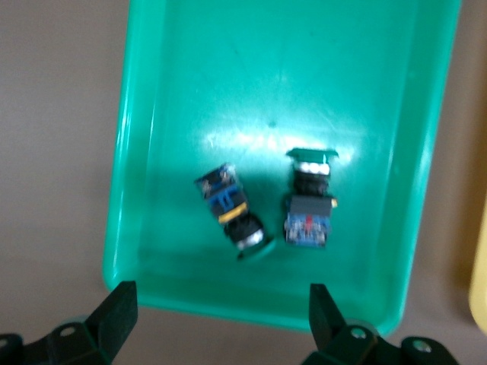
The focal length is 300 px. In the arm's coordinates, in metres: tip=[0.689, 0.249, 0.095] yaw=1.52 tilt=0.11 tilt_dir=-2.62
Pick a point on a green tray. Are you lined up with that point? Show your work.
Green tray: pixel (137, 174)
Going straight down, the gripper lands at: (237, 251)
Error right in the image ≈ -0.087 m
Error up in the image ≈ 0.066 m
Image right, in the arm's axes = (cos(yaw), sin(yaw)) = (cos(1.52), sin(1.52)) = (0.051, 0.999)
Image up, in the arm's axes = (-sin(yaw), cos(yaw)) = (-0.999, 0.051)
Move = error right × image right + error up × image up = -0.087 × (0.051, 0.999) + 0.066 × (-0.999, 0.051) = (-0.070, -0.084) m
Goal = tip + move = (0.689, 0.249) + (-0.070, -0.084) = (0.619, 0.165) m
Length of the move = √((-0.070)² + (-0.084)²) = 0.109 m
Lined up (within 0.02 m)? 0.109 ≥ 0.02, so no
